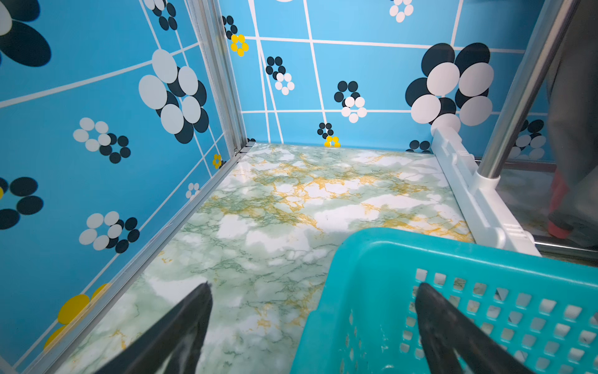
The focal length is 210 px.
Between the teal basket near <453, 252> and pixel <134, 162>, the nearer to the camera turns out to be the teal basket near <453, 252>.
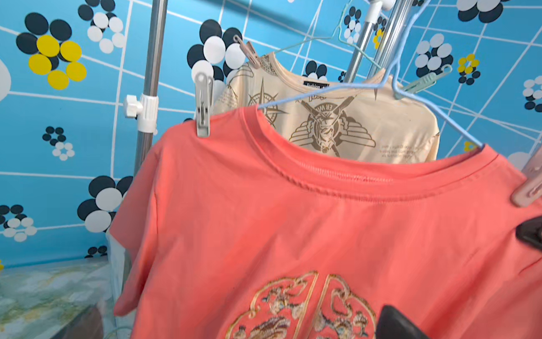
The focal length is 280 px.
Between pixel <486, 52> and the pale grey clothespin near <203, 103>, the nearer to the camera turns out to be the pale grey clothespin near <203, 103>.
